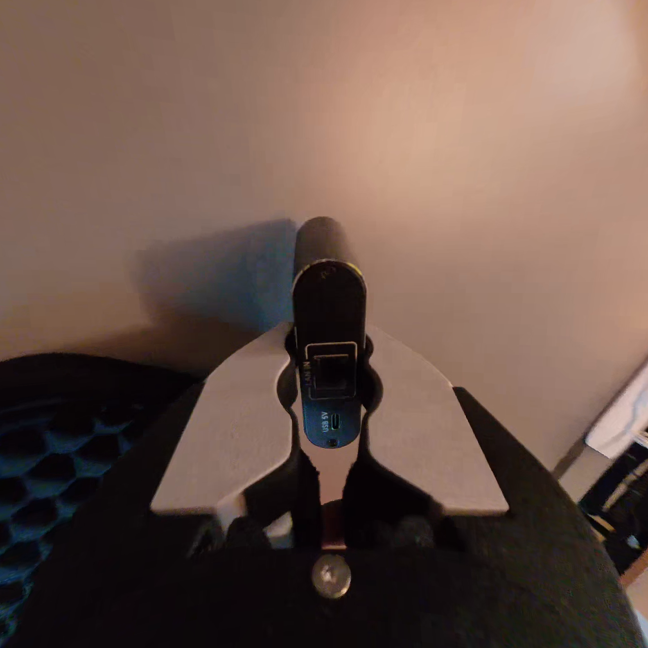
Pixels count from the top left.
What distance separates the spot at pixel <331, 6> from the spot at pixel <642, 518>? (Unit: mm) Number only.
1843
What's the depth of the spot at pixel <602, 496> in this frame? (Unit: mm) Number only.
1422
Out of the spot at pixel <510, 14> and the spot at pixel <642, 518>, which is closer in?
spot at pixel <510, 14>
